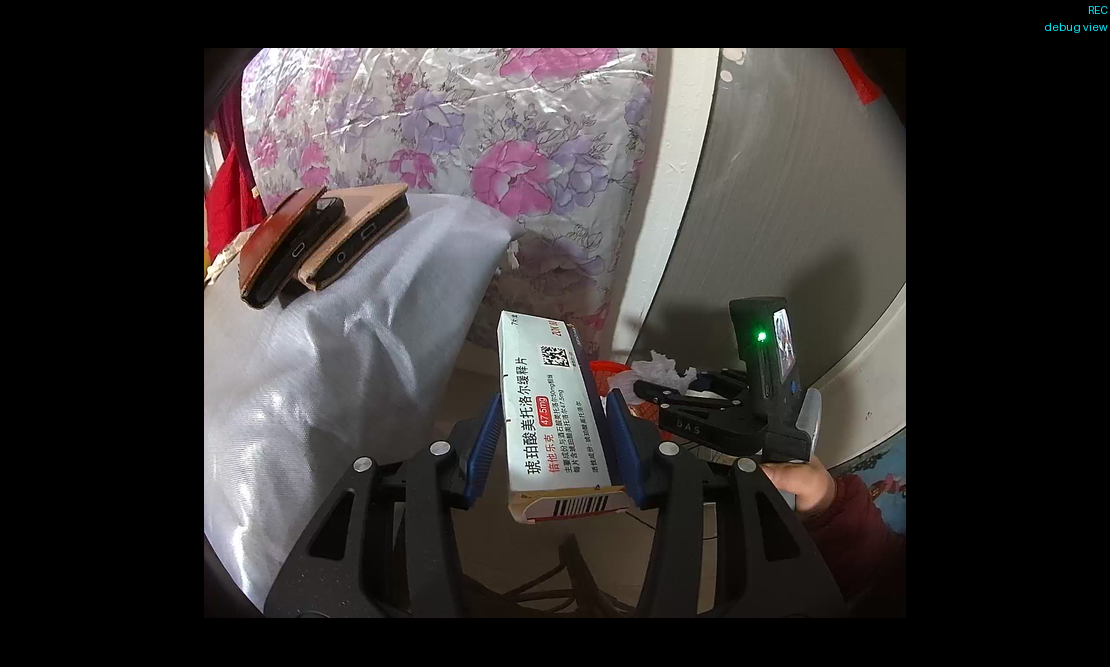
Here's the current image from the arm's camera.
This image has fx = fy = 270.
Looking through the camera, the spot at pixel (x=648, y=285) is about 464 mm away.
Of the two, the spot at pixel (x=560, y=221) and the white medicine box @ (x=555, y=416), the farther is the spot at pixel (x=560, y=221).
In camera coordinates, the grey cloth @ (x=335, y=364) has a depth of 93 mm.
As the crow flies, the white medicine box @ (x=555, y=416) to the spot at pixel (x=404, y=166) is 386 mm.
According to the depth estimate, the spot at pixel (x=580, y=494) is 80 mm from the camera.
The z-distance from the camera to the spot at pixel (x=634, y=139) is 210 mm.
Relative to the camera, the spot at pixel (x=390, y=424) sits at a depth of 120 mm.
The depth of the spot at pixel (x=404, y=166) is 285 mm.
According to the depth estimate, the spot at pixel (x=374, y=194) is 123 mm from the camera.
